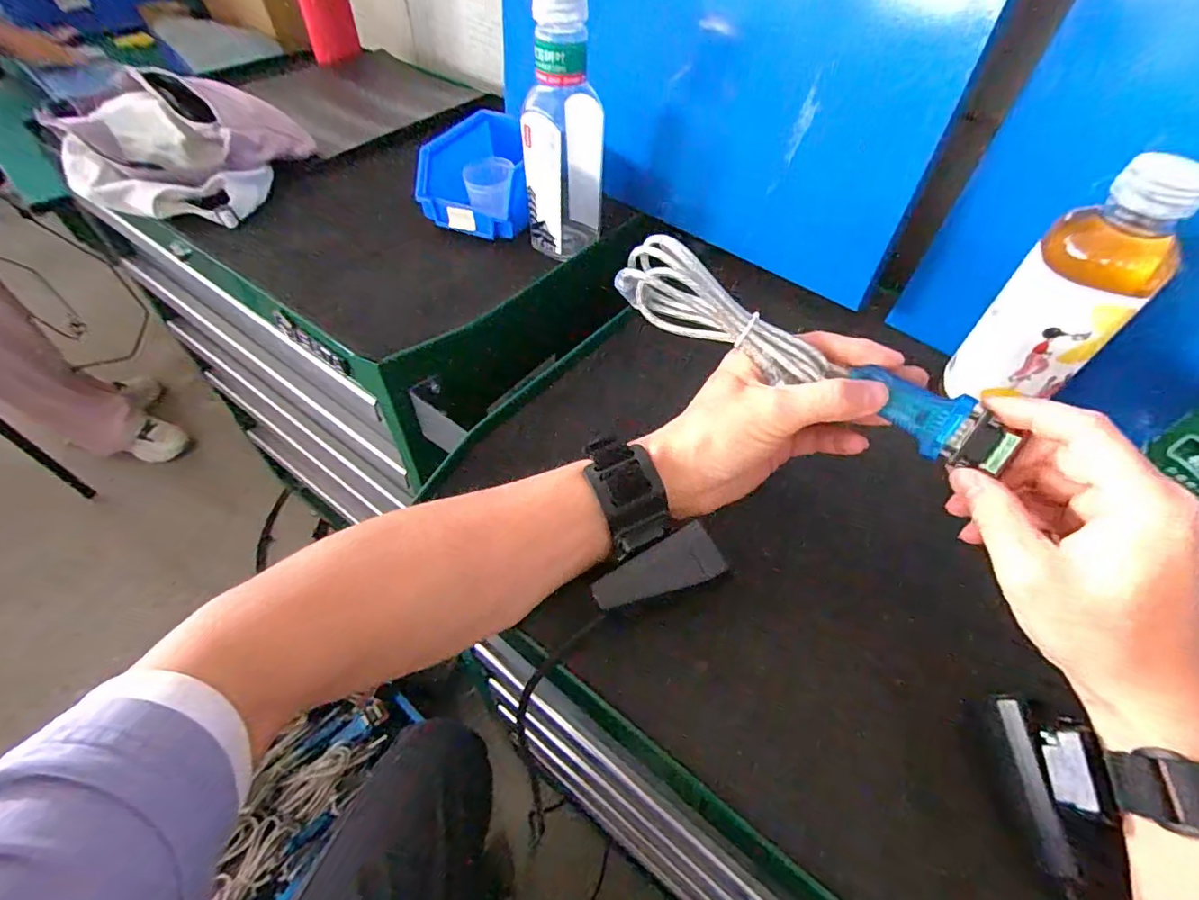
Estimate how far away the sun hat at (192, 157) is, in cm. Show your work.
Edges: (44, 108), (304, 159)
True span ≈ 28.0 cm
Span in pixels = √((304 - 44)² + (159 - 108)²) = 265 px
Focal length ≈ 530 px
Distance from the camera = focal length × true span / span in pixels = 530 × 28.0 / 265 = 56.0 cm
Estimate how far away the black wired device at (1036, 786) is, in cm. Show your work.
Edges: (1000, 696), (1068, 899)
True span ≈ 9.4 cm
Span in pixels = √((1068 - 1000)² + (899 - 696)²) = 214 px
Distance from the camera = focal length × true span / span in pixels = 530 × 9.4 / 214 = 23.3 cm
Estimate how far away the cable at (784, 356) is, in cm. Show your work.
Edges: (626, 262), (1002, 463)
True span ≈ 23.4 cm
Span in pixels = √((1002 - 626)² + (463 - 262)²) = 426 px
Distance from the camera = focal length × true span / span in pixels = 530 × 23.4 / 426 = 29.1 cm
